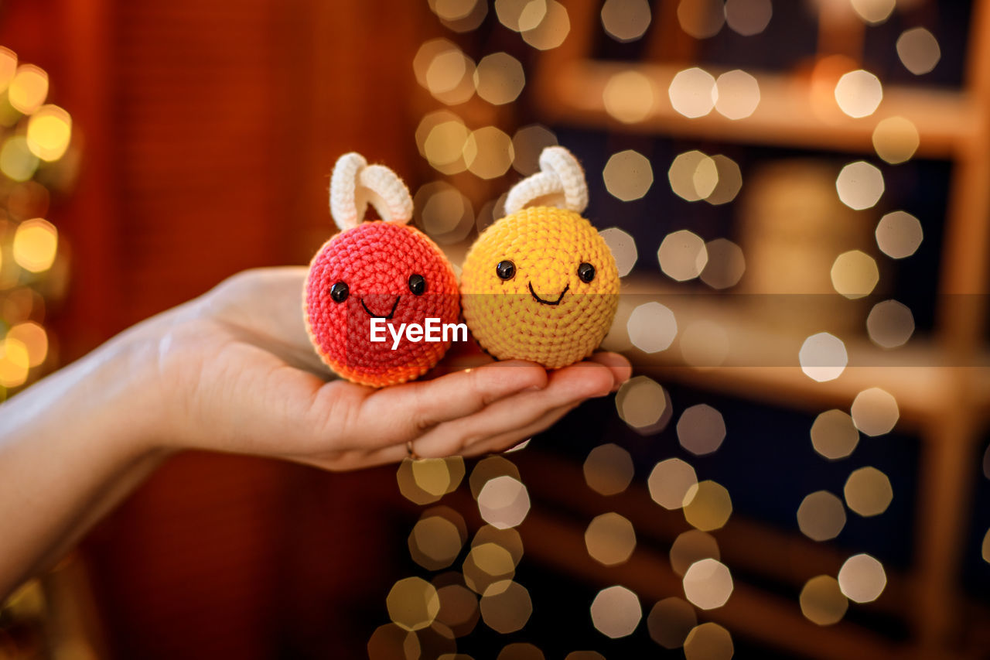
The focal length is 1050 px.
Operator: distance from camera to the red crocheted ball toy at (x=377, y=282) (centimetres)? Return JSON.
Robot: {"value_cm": 38.7}
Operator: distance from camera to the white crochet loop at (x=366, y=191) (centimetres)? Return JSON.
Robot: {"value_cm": 41.9}
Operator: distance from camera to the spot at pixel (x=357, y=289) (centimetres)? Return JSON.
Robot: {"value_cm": 38.8}
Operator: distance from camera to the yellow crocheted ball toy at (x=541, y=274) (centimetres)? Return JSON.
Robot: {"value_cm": 39.0}
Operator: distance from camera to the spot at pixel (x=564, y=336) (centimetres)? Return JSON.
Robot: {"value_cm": 39.8}
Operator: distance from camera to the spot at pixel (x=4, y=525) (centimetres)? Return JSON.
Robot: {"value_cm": 43.3}
